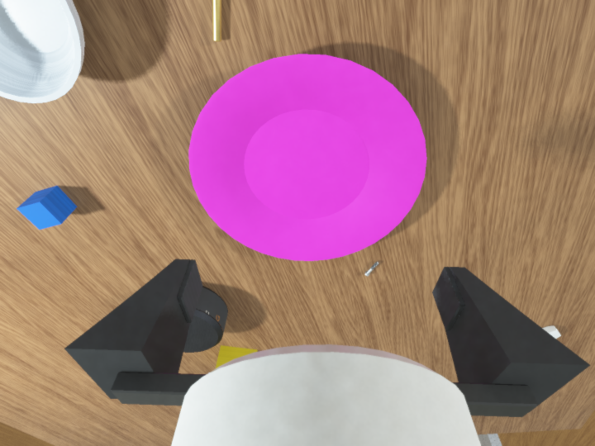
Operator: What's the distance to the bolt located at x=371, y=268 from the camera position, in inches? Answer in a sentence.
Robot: I'd estimate 11.9 inches.
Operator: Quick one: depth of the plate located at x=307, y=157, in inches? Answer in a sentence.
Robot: The plate located at x=307, y=157 sits about 9.0 inches away.
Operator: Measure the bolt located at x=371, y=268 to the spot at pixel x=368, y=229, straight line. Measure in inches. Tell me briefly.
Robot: Close to 2.4 inches.
